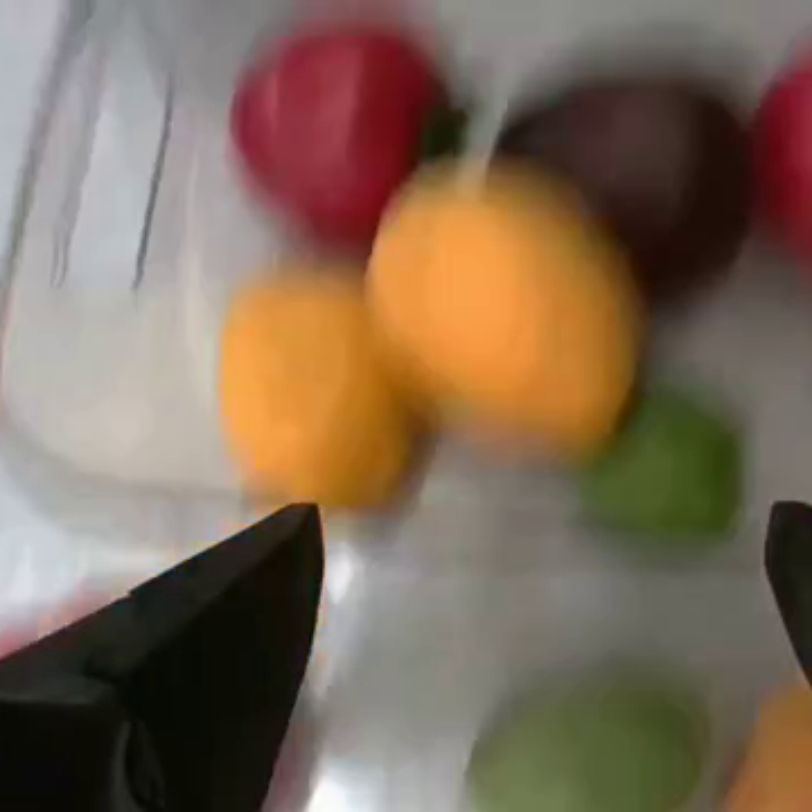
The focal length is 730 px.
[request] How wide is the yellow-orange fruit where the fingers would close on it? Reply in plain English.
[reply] The real-world width of the yellow-orange fruit is close to 7.1 centimetres.
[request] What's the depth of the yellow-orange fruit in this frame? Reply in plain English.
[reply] The distance from the camera to the yellow-orange fruit is 16.9 centimetres.
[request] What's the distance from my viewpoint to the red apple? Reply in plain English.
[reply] The distance from the camera to the red apple comes out to 18.9 centimetres.
